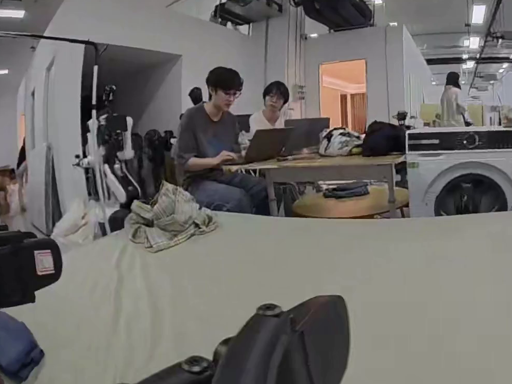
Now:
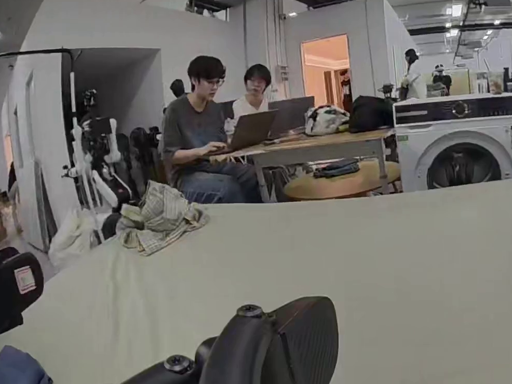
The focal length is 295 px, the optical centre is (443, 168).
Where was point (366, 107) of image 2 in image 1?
[380, 133]
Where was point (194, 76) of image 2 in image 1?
[212, 86]
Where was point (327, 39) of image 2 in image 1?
[345, 62]
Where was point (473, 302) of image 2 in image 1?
[469, 323]
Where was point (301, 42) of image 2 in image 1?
[320, 63]
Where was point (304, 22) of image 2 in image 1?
[324, 43]
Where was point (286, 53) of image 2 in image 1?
[304, 73]
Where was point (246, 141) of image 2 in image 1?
[260, 155]
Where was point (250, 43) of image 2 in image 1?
[270, 59]
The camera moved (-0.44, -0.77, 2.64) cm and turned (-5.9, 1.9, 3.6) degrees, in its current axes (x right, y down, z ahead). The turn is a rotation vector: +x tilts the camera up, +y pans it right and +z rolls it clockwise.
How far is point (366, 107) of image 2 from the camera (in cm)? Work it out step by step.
Same point in image 1: (380, 133)
Lens distortion: small
Corrected for the turn = (380, 133) rotated by (5.9, -1.9, -3.6) degrees = (365, 106)
Disparity in x = 365 - 366 = -1 px, too small to triangulate
Depth ≈ 132.5 cm
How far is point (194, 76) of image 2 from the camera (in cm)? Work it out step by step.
Same point in image 1: (212, 86)
Lens distortion: too large to triangulate
Depth ≈ 125.8 cm
